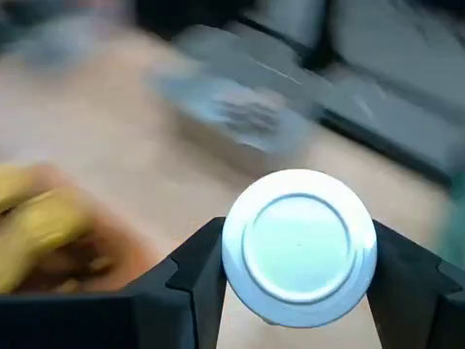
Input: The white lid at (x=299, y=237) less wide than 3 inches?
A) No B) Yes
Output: B)
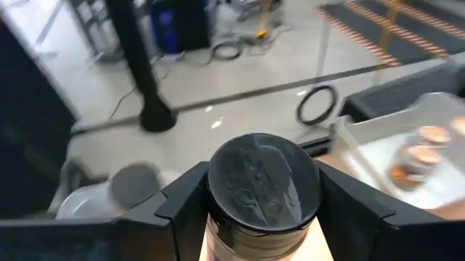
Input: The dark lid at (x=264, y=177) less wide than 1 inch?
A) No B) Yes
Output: A)
